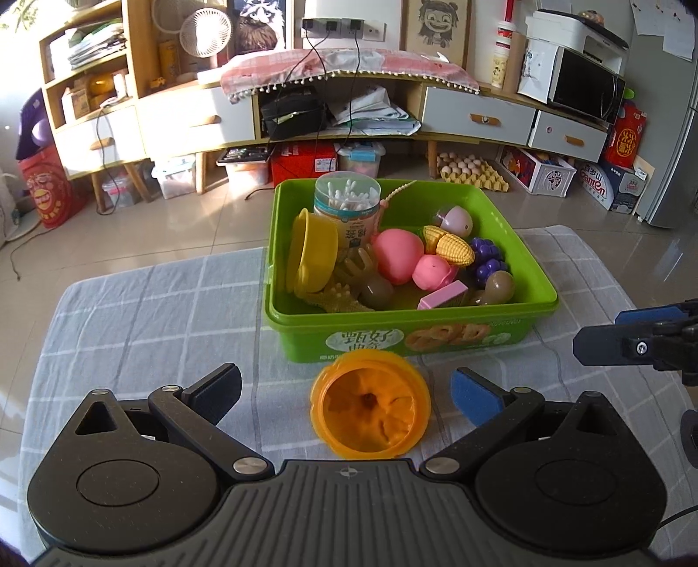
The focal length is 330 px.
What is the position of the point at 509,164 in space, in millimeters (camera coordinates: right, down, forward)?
(766, -619, 1329)

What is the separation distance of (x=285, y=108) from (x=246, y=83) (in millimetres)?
152

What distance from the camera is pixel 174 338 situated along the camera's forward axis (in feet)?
0.917

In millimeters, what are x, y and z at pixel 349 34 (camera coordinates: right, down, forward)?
(5, -953, 916)

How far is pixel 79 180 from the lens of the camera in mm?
981

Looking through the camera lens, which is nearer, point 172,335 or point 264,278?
point 172,335

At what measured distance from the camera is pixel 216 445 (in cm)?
6.7

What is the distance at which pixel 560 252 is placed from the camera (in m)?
0.408

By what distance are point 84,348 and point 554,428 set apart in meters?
0.389

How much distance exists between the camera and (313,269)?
0.266 meters

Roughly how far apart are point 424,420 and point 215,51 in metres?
1.223

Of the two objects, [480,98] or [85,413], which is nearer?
[85,413]

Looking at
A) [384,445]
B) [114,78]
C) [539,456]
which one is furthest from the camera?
[114,78]

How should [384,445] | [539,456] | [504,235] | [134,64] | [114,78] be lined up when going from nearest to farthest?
[539,456]
[384,445]
[504,235]
[134,64]
[114,78]

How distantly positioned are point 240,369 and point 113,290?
20.6 cm

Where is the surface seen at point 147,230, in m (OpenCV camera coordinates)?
(-0.681, -0.220, 0.944)

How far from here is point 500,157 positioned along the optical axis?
138.6 cm

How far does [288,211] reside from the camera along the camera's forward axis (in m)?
0.346

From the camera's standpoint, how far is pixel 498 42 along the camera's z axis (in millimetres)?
946

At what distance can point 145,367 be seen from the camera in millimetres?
256

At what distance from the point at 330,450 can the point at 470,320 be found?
0.471 ft

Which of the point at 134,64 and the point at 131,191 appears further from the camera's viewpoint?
the point at 131,191

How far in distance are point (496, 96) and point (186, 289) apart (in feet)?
3.820
